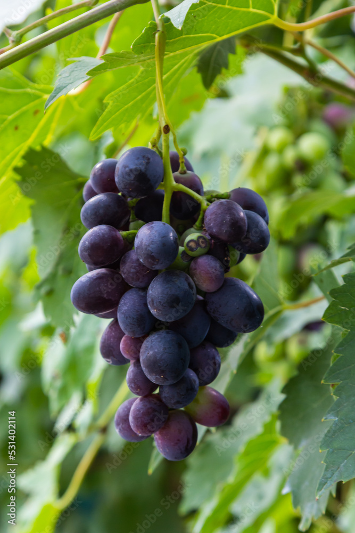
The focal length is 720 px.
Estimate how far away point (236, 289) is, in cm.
31.3
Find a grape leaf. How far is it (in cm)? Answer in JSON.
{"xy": [308, 430], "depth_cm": 40.3}
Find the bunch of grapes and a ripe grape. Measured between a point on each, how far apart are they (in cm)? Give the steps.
Bunch of grapes: at (167, 290), depth ~ 29.8 cm
Ripe grape: at (236, 306), depth ~ 30.9 cm
Gap in the image plane ~ 3.0 cm
Depth gap = 30.9 - 29.8 = 1.1 cm
Total distance = sqrt(gap in the image plane**2 + depth gap**2) = sqrt(3.0**2 + 1.1**2) = 3.2 cm
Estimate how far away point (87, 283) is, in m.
0.318
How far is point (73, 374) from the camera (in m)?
0.532
